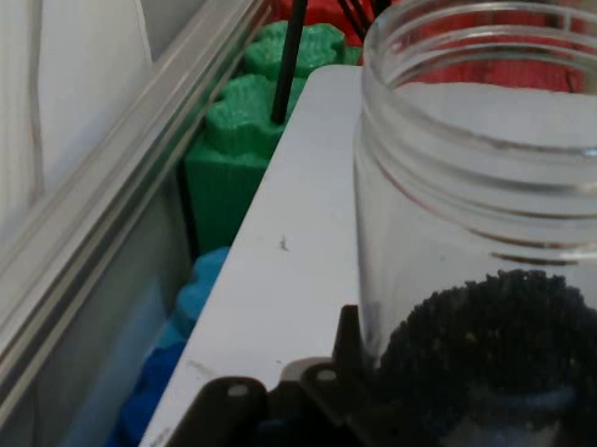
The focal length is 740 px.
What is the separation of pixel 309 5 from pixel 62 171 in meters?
0.484

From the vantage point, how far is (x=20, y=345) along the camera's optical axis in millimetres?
536

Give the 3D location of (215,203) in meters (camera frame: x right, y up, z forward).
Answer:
(-0.097, 0.024, 0.866)

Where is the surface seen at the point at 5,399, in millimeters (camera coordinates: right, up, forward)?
(-202, -122, 529)

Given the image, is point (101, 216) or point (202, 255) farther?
point (202, 255)

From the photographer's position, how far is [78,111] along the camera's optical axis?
73.3 cm

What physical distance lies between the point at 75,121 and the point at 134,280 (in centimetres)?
25.4

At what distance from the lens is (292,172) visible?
648 mm

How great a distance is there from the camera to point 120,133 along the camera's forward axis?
2.387ft

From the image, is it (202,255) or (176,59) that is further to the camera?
(202,255)

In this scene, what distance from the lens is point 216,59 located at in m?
0.879

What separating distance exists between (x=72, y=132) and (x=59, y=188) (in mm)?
88

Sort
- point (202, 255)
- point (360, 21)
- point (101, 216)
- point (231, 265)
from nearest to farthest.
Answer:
1. point (231, 265)
2. point (101, 216)
3. point (360, 21)
4. point (202, 255)

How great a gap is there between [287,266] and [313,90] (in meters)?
0.266

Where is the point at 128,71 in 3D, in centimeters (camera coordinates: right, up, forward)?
(-18.6, 16.7, 82.1)

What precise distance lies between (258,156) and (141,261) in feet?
0.710

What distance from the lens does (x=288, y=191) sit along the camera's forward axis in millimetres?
629

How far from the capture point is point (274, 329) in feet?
1.668

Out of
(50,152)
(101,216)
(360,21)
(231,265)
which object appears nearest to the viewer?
(231,265)

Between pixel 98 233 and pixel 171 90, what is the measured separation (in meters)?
0.223

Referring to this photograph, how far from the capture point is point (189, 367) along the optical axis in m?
0.485

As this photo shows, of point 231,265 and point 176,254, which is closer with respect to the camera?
point 231,265

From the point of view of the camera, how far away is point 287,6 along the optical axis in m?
1.052
